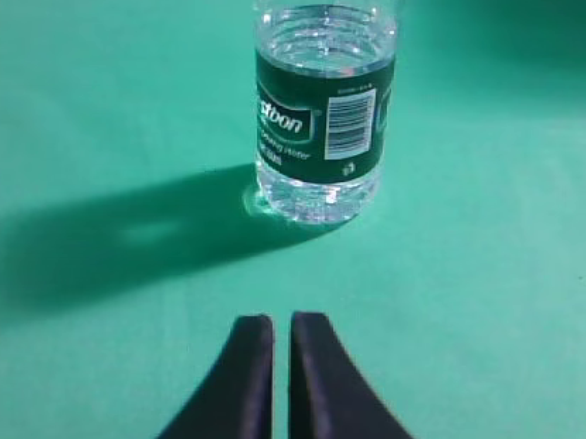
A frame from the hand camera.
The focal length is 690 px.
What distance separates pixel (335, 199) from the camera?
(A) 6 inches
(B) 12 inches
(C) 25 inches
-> B
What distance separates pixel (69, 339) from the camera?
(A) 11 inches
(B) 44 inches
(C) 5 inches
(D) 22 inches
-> A
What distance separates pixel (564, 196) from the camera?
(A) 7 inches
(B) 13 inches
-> B
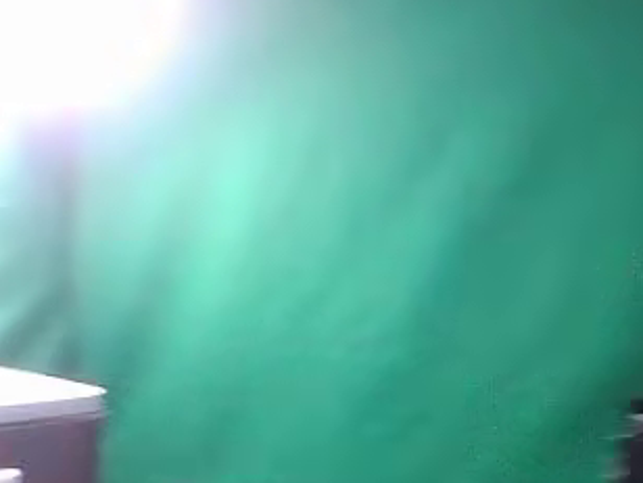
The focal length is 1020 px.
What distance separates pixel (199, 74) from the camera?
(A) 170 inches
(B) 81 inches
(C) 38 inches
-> C
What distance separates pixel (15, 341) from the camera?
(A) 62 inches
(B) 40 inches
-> B
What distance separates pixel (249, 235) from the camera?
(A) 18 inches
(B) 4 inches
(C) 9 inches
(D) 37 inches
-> D
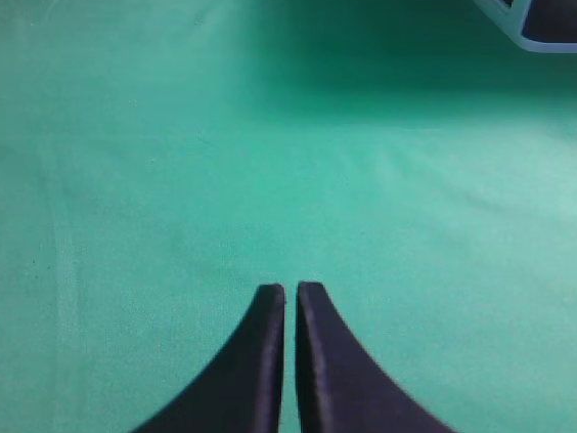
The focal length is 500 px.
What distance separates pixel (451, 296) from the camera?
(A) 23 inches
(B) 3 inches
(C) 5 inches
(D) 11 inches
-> D
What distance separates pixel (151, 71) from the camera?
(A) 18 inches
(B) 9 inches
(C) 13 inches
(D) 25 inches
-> A
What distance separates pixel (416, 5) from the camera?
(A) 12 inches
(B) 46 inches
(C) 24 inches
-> C
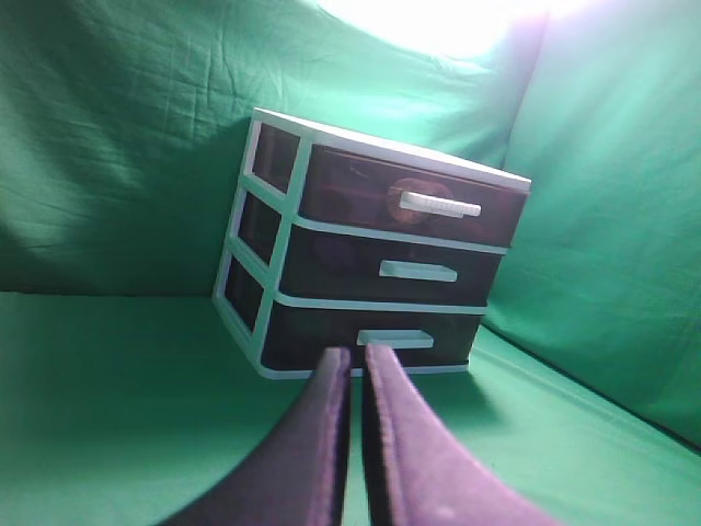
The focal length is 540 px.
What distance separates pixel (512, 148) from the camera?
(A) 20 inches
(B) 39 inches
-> B
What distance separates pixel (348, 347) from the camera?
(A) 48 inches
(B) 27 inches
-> B
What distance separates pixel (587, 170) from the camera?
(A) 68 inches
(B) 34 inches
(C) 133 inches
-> B
